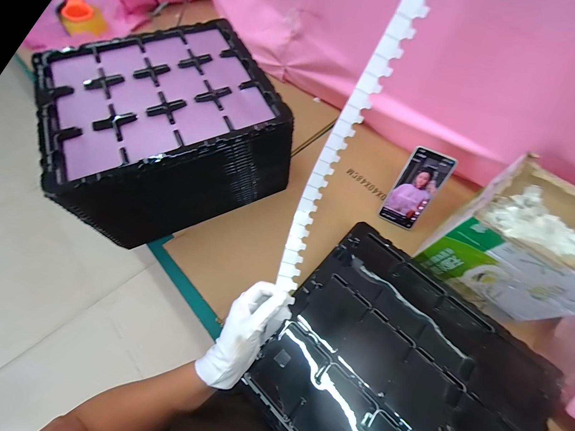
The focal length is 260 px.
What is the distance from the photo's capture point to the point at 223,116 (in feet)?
1.391

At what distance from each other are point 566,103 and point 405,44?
29.0 cm

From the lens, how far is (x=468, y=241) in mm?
383

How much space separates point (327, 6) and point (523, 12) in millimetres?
363

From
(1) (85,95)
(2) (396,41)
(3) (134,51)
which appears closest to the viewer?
(2) (396,41)

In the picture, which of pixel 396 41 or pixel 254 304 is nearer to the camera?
pixel 396 41

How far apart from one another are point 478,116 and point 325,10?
405 mm

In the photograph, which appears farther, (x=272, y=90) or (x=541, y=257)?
(x=272, y=90)

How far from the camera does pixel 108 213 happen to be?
411 millimetres

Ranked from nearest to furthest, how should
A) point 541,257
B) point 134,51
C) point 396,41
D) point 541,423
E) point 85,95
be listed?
point 396,41 < point 541,257 < point 541,423 < point 85,95 < point 134,51

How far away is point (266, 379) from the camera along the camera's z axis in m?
0.368

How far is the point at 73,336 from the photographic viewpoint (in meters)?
1.107

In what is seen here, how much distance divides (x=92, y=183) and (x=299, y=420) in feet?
1.395

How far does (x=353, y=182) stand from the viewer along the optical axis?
61.2 centimetres

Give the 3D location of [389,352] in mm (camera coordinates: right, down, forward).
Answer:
(157, 211, 396)

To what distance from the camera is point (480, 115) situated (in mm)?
504

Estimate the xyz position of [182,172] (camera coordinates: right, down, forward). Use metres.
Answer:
(-0.168, -0.069, 0.414)

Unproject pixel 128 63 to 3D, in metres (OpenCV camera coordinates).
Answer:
(-0.283, -0.270, 0.457)

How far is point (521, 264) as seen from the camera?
1.145 ft

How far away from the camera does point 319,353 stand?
0.390m

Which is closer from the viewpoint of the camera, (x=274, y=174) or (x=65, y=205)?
(x=65, y=205)

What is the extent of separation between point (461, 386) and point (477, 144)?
44.4cm

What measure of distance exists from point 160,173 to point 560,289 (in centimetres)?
56.8
